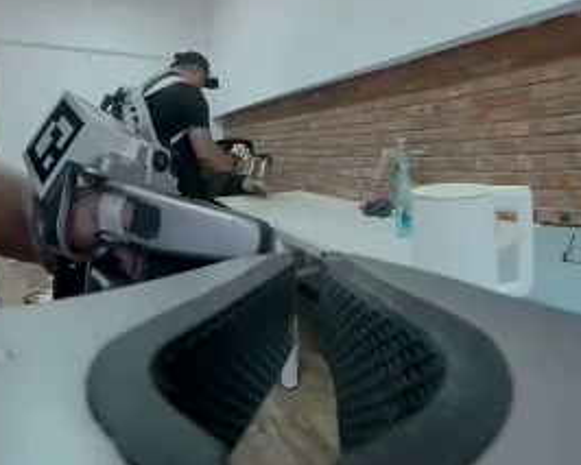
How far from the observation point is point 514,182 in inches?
40.14

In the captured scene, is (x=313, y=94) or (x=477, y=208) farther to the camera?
(x=313, y=94)

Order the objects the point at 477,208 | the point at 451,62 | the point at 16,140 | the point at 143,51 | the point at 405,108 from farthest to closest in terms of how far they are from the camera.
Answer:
the point at 143,51 > the point at 16,140 > the point at 405,108 > the point at 451,62 > the point at 477,208

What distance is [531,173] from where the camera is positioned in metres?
0.954

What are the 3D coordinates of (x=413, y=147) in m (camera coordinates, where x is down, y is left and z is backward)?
(-0.352, -0.553, -1.383)

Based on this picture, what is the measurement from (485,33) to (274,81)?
162.0 centimetres

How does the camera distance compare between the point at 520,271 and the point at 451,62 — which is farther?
the point at 451,62

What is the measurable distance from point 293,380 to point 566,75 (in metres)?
1.636

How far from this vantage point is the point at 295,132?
227.3cm

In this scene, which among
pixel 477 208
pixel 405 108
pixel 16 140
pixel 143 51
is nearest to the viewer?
pixel 477 208

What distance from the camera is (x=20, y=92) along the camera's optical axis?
2684mm

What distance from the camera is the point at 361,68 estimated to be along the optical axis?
139.9 cm

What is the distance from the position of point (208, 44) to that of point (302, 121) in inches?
86.52

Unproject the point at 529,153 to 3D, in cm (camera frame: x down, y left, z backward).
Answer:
(-20.3, -80.6, -94.3)

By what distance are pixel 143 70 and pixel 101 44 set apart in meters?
0.547

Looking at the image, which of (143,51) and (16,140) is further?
(143,51)

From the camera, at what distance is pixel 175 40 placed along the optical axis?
325.3 cm

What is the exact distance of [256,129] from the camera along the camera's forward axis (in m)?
2.850

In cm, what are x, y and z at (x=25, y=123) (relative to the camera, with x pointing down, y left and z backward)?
(-85.3, 273.6, -279.6)

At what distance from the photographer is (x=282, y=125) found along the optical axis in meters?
2.420

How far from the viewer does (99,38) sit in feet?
9.445

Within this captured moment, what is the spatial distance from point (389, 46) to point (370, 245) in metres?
0.880

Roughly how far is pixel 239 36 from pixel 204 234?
121.14 inches
